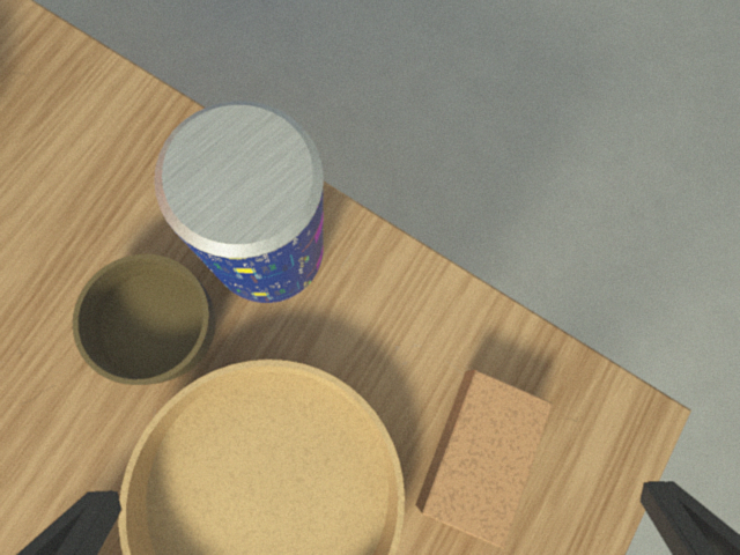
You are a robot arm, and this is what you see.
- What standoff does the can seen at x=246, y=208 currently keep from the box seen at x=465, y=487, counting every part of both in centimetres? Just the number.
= 10.6
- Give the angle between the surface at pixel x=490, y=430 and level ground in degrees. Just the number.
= 0
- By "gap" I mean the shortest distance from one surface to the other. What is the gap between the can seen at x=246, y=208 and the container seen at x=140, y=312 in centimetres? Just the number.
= 0.9
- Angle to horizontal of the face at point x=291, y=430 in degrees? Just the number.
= 0
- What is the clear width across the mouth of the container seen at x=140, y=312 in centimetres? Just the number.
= 6.4
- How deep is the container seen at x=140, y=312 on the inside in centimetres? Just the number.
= 2.6
